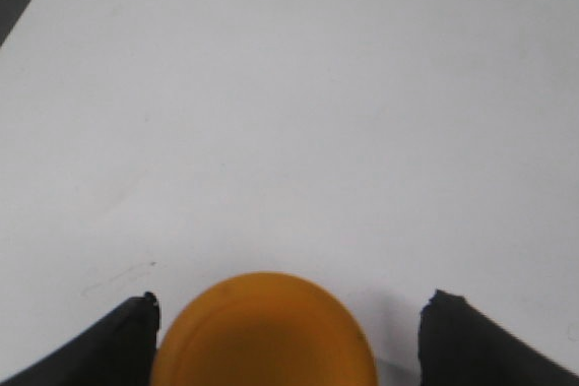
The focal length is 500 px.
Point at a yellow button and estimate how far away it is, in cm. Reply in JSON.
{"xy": [265, 378], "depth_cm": 8.3}
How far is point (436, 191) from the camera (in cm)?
17.1
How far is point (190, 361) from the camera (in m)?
0.084
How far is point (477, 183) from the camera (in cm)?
17.2
